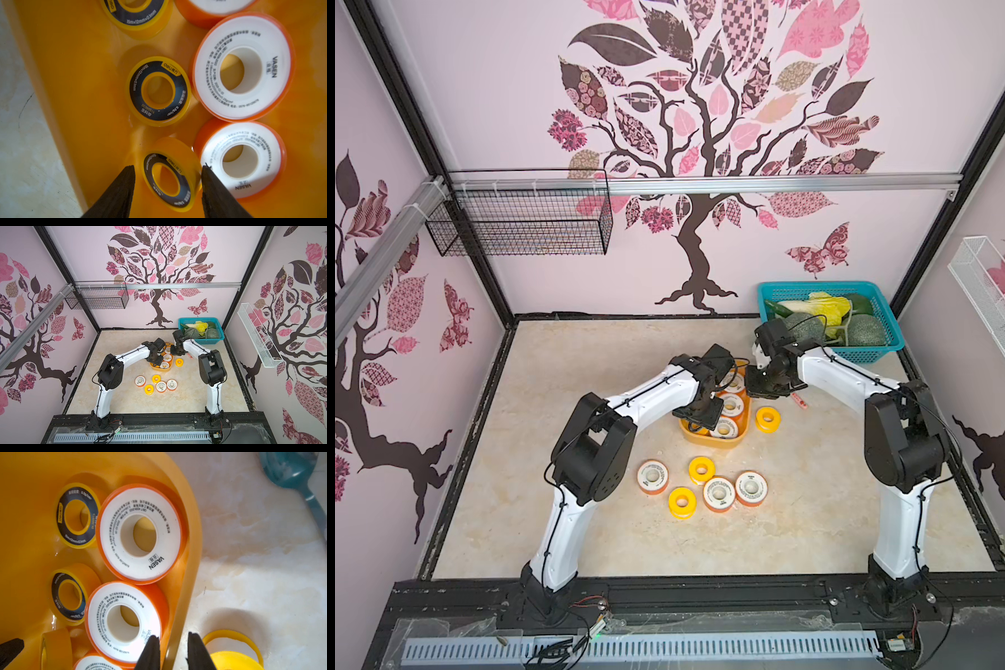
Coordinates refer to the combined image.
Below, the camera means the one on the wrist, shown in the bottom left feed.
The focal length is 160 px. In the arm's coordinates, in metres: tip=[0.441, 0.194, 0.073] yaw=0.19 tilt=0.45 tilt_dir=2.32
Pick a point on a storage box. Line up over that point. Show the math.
Storage box: pixel (12, 487)
Going straight down, the gripper lands at: (175, 643)
Gap right in the picture ≈ -0.136 m
Gap up in the picture ≈ 0.093 m
Picture right, in the arm's axes = (cos(yaw), sin(yaw)) = (cos(0.19), sin(0.19)) = (0.982, 0.189)
Picture up, in the arm's axes = (-sin(yaw), cos(yaw)) = (-0.189, 0.982)
Move = gap right * picture right + gap up * picture up = -0.136 * (0.982, 0.189) + 0.093 * (-0.189, 0.982) = (-0.151, 0.066) m
Target = tip + move = (0.441, 0.194) + (-0.151, 0.066) = (0.290, 0.260) m
Length of the move = sqrt((-0.151)^2 + 0.066^2) = 0.165 m
Already lined up (within 0.02 m)? 0.165 >= 0.02, so no
